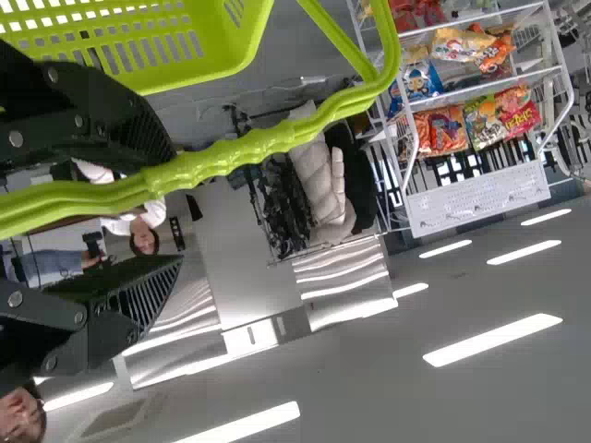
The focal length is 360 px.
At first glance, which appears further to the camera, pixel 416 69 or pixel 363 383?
pixel 363 383

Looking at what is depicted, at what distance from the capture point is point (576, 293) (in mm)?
3681

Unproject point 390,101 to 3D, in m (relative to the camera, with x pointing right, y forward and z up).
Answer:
(0.447, 1.696, 0.549)

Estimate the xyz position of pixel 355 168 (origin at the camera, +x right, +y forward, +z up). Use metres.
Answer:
(0.572, 3.445, 0.471)

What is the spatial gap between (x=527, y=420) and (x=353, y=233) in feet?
6.450

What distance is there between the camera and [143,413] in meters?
3.703

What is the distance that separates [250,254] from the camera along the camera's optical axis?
4.687 meters

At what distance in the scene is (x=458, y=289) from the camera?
4.959m

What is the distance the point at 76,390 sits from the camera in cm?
459.1

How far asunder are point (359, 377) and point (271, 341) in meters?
1.069

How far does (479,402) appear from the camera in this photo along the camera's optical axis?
239.1 centimetres

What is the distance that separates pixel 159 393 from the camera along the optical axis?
4082 mm

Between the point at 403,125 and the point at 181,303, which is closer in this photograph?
the point at 403,125

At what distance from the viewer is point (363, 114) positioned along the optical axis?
3836 millimetres

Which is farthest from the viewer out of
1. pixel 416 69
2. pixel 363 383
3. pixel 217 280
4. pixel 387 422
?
pixel 217 280

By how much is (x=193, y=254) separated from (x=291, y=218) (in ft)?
3.973

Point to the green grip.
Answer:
(249, 148)

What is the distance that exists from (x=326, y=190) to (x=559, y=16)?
8.038 feet
